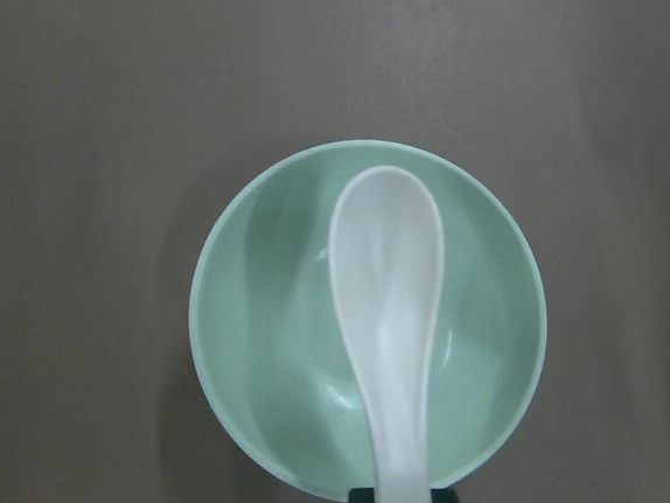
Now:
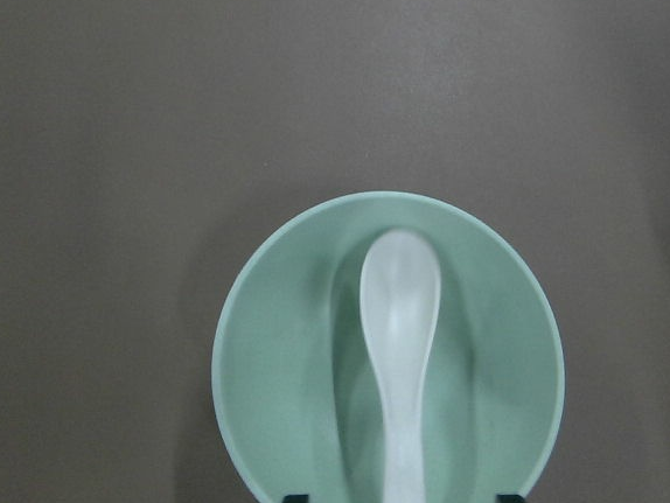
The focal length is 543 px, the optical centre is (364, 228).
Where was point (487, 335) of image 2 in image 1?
[470, 286]
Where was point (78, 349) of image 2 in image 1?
[59, 308]
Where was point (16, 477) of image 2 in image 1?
out of view
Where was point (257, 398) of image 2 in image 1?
[238, 349]
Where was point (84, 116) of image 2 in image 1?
[61, 75]
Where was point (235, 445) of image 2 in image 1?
[214, 391]
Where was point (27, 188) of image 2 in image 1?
[4, 148]
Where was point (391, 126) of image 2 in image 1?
[374, 83]
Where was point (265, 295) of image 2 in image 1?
[244, 247]
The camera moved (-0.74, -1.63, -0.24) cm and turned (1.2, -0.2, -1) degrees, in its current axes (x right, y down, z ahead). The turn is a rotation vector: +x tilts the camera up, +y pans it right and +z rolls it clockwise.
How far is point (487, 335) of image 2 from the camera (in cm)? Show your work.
In image 1: (470, 286)
Lens distortion: small
Corrected for the turn = (470, 286) rotated by (-1.2, 0.2, 1) degrees = (471, 299)
Shift in y = 299 - 335 = -36 px
Pixels from centre = 299 - 228 = 71 px
Depth = (focal length · move down - pixels from centre · move ahead) / shift = (543 · (-1.63) - 71 · (-0.24)) / (-36) = (-885.09 - (-17.04)) / (-36) = -868.05 / (-36) = 24.1 cm
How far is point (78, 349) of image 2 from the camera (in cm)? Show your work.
In image 1: (59, 308)
Lens distortion: small
Corrected for the turn = (59, 308) rotated by (-1.2, 0.2, 1) degrees = (59, 314)
Shift in y = 314 - 349 = -35 px
Pixels from centre = 314 - 228 = 86 px
Depth = (focal length · move down - pixels from centre · move ahead) / shift = (543 · (-1.63) - 86 · (-0.24)) / (-35) = (-885.09 - (-20.64)) / (-35) = -864.45 / (-35) = 24.7 cm
